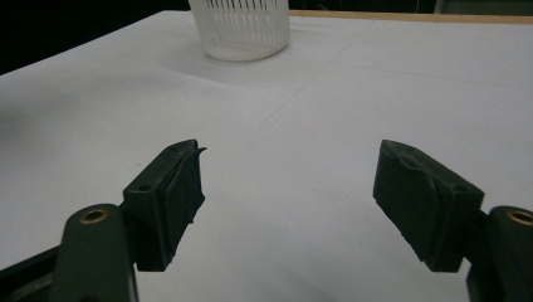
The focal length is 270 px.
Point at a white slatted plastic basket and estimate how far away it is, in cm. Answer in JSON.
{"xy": [243, 25], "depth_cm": 31.5}
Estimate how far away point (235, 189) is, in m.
0.190
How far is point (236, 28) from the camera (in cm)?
31.4
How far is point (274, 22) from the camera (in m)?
0.325
